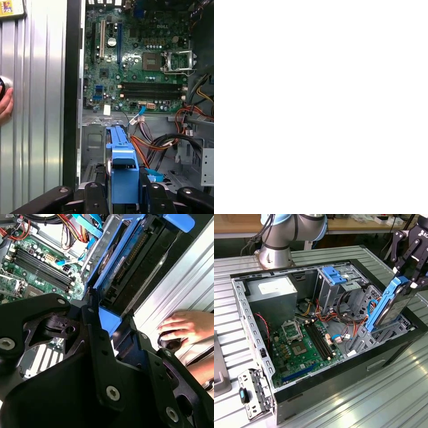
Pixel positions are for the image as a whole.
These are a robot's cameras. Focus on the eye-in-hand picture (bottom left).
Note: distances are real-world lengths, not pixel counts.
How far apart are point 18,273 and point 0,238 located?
7.6cm

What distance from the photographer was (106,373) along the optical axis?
0.072 metres

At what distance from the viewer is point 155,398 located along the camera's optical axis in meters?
0.073

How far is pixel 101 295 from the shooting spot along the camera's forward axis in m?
0.146

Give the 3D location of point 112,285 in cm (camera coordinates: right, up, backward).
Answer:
(0.4, 2.8, -13.8)

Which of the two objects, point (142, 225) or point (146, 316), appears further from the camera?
point (146, 316)

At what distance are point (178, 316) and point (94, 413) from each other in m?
0.453

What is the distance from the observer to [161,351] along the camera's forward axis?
123 mm

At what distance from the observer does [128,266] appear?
133mm

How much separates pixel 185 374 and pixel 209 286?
422 mm

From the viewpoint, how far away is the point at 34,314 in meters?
0.085

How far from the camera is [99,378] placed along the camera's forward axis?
68mm

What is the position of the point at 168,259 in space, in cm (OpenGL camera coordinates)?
(8.3, 8.3, -24.0)

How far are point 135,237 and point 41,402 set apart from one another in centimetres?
12.0

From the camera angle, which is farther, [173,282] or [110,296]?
[173,282]

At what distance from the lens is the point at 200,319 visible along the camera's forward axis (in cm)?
46.4

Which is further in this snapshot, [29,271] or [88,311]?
[29,271]
